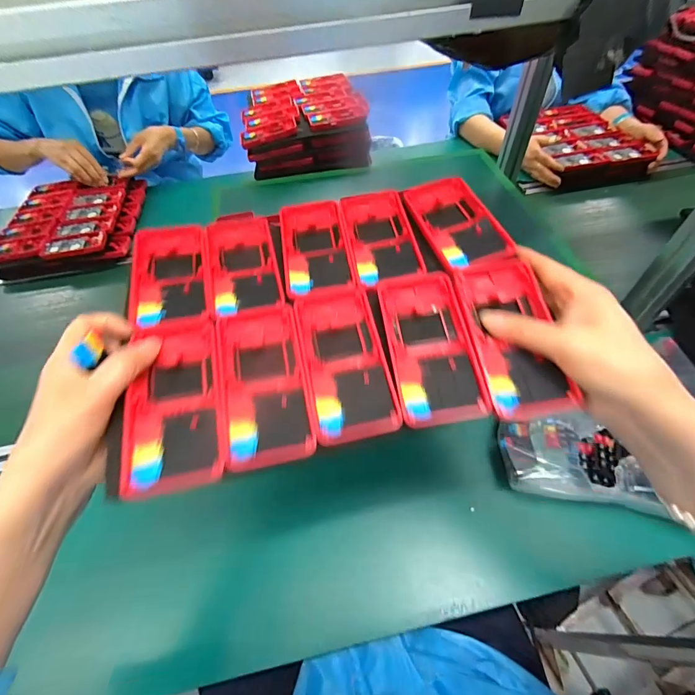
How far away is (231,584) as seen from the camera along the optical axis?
56.1 cm

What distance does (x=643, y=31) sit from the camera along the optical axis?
267mm

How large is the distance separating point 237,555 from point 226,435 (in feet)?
1.434

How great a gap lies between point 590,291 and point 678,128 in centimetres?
120.6

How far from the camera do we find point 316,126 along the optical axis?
0.801 meters

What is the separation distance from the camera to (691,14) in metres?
0.970

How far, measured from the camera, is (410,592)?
625 mm

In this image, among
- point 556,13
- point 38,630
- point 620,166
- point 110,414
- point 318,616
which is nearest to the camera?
point 110,414

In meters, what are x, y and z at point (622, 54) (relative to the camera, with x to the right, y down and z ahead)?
(0.208, -0.222, 0.275)

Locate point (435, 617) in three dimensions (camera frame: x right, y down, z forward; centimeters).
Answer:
(10.4, 31.7, 42.5)

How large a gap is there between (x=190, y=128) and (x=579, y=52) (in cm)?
112.4

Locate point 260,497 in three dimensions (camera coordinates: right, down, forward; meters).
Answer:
(-0.148, 0.254, 0.614)

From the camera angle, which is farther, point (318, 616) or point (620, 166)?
point (620, 166)

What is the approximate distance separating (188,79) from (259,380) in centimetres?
119.5

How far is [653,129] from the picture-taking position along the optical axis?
3.023 feet

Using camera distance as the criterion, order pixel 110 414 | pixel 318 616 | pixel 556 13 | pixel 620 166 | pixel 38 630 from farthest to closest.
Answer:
pixel 620 166 → pixel 318 616 → pixel 38 630 → pixel 556 13 → pixel 110 414

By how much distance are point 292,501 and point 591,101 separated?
134.7 centimetres

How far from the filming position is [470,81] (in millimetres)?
1075

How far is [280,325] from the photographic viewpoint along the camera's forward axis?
0.299 metres

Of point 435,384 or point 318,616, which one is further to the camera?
point 318,616

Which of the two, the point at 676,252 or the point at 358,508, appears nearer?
the point at 676,252

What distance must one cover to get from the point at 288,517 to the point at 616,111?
1333 millimetres

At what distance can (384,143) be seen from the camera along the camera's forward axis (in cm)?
142.7
